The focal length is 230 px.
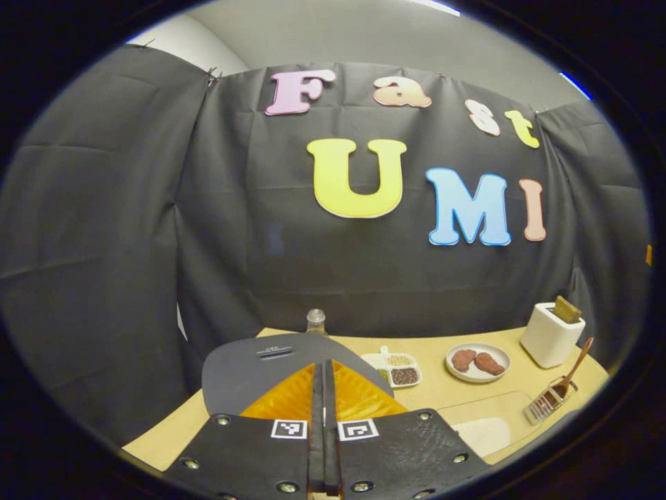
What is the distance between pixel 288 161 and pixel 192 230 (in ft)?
1.627

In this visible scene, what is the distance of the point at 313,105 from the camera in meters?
0.721

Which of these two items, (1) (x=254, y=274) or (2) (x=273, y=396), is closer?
(2) (x=273, y=396)

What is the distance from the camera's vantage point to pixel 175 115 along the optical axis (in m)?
0.612

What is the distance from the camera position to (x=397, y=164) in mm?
682

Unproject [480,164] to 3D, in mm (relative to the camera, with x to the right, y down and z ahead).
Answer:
(572, -372, 654)

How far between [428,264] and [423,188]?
0.946 ft

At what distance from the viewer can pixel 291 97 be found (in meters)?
0.729

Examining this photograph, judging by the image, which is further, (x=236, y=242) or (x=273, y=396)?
(x=236, y=242)

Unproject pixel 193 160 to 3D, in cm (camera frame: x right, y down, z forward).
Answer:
(-59.1, -44.0, 73.6)

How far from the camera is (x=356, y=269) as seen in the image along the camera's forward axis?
711 mm

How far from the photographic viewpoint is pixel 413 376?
1.433 feet

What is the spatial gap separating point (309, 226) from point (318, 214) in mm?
53

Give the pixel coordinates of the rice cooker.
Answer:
(266, 361)

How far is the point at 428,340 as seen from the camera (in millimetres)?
672

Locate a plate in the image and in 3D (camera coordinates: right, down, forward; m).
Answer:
(478, 362), at (0.416, 0.358, 0.448)

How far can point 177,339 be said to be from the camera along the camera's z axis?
66.5 cm

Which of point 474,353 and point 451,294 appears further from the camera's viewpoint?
point 451,294

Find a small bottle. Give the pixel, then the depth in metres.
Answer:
(316,321), 0.547 metres

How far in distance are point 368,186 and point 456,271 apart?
0.449m
